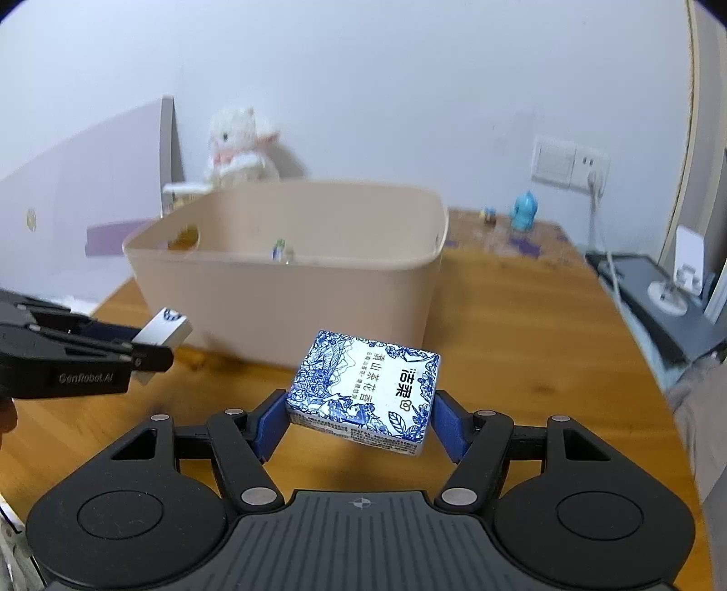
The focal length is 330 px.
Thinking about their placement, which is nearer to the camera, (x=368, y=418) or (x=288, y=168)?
(x=368, y=418)

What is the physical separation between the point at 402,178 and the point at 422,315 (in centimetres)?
48.6

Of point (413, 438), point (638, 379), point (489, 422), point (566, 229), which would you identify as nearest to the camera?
point (489, 422)

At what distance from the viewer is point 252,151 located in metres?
0.56

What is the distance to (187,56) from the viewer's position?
514 mm

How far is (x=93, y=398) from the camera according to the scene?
26.3 cm

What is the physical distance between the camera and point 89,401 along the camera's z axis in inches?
10.20

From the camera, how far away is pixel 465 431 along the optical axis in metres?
0.10

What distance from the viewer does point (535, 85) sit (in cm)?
46.6

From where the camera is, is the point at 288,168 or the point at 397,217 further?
the point at 288,168

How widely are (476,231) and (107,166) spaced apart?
0.90 m

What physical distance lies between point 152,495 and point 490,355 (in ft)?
1.02

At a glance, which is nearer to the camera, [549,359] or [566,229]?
[549,359]

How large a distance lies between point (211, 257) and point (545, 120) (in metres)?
0.64

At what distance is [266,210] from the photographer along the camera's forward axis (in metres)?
0.41

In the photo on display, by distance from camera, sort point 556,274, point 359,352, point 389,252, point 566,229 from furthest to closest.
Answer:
point 566,229 > point 556,274 > point 389,252 > point 359,352

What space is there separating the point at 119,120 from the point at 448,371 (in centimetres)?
90.8

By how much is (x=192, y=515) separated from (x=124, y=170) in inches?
35.35

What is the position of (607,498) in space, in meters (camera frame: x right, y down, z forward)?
(0.049, 0.036, 0.047)

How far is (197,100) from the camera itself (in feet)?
1.91

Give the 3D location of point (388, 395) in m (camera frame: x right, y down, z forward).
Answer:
(0.011, 0.030, 0.131)

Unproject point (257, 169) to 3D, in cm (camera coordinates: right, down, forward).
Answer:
(-19.2, -27.6, 56.5)

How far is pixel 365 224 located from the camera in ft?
1.30
